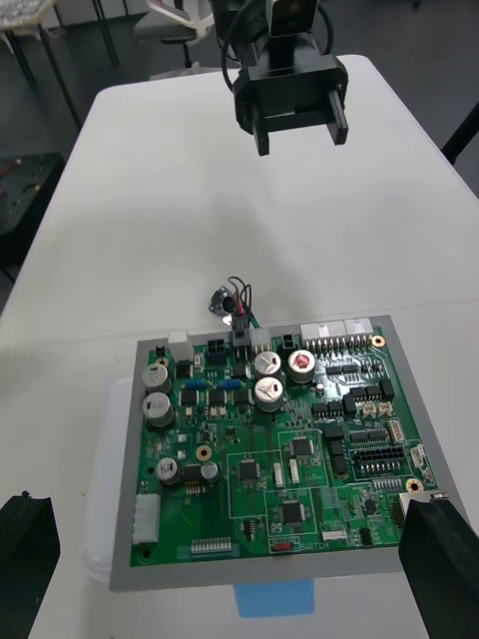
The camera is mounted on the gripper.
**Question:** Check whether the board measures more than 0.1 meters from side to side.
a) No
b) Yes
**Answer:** b

